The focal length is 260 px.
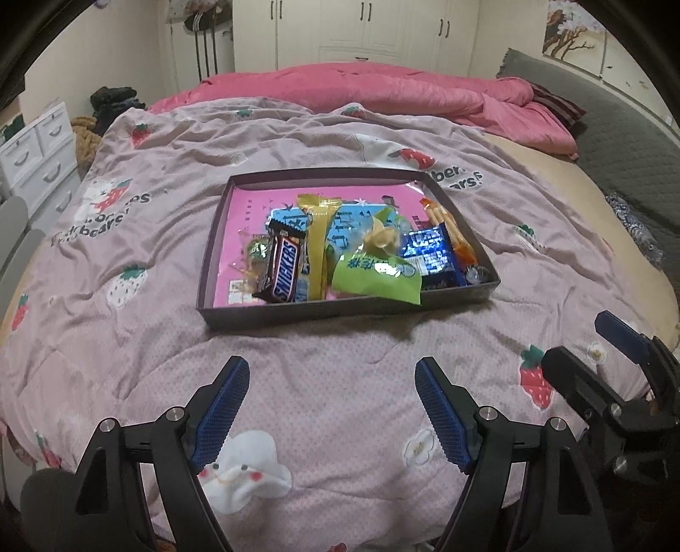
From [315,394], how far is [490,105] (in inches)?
46.21

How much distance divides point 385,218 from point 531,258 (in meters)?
0.257

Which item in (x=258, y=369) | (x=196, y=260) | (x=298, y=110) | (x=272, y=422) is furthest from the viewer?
(x=298, y=110)

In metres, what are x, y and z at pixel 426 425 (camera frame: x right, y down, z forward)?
(0.074, 0.109, 0.183)

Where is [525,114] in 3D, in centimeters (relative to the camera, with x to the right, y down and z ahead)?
(95.7, -88.6, 81.7)

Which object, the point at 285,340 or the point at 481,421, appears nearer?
the point at 481,421

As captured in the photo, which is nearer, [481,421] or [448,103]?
[481,421]

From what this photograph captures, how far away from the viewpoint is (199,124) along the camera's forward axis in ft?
1.477

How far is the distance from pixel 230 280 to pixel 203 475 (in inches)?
7.38

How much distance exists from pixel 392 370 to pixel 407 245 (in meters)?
0.120

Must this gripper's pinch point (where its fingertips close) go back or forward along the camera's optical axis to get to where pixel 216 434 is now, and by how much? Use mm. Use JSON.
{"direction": "back", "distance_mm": 56}

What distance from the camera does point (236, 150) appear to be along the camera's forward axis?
417 millimetres

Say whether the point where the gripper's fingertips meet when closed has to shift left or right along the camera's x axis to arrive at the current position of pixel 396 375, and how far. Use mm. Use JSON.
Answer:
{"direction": "right", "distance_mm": 53}

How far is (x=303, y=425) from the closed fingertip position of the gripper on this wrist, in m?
0.089

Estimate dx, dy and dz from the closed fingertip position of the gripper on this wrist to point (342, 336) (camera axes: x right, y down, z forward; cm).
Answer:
(0.7, 0.6, 10.1)

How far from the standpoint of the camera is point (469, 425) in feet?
0.220

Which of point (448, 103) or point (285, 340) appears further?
point (448, 103)

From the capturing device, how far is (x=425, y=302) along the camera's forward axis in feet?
0.791

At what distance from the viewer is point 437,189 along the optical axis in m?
0.349

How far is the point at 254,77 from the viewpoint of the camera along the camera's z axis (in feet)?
2.044

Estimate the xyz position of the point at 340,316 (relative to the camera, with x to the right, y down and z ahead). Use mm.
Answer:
(5, 23, 236)

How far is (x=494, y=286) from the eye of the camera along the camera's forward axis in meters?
0.244

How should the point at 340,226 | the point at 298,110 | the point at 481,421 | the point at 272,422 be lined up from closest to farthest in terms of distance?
the point at 481,421, the point at 272,422, the point at 340,226, the point at 298,110

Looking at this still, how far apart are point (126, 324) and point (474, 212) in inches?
18.95

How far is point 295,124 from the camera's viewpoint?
49.8 centimetres

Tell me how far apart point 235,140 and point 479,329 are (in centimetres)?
51.3

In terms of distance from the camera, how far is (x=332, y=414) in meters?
0.189
